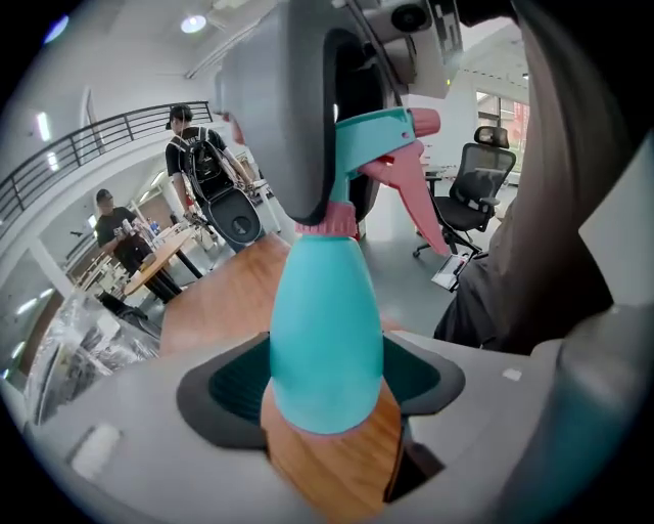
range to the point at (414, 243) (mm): 1407
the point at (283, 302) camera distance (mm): 88
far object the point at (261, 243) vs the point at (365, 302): point at (261, 243)
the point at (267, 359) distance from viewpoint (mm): 91
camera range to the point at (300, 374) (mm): 77
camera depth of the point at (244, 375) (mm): 70
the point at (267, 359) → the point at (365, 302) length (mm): 77
